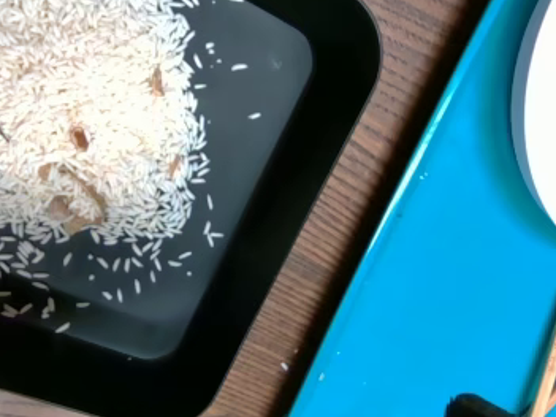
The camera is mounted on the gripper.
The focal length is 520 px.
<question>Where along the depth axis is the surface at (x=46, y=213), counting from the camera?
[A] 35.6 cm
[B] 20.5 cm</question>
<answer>B</answer>
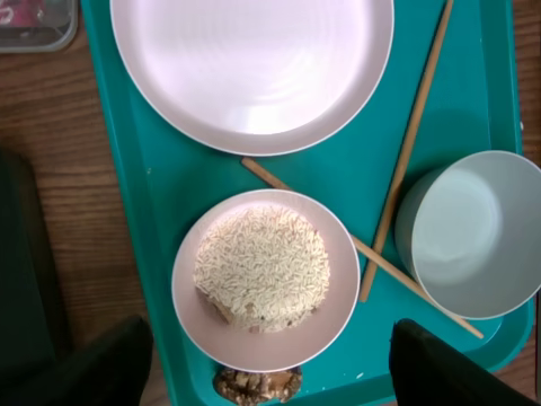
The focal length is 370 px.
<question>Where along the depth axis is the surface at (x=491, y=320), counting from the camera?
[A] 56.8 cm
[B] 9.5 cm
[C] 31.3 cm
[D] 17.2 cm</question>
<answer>C</answer>
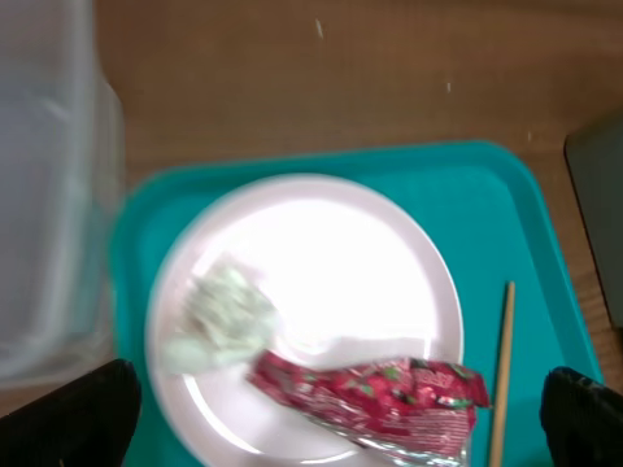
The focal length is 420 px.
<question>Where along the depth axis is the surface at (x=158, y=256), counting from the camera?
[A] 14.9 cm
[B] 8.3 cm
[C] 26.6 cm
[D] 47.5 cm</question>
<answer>C</answer>
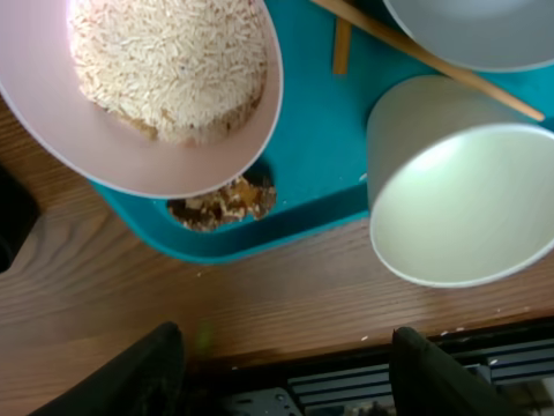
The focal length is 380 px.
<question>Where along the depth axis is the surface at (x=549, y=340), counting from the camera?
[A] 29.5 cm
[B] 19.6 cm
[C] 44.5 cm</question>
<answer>A</answer>
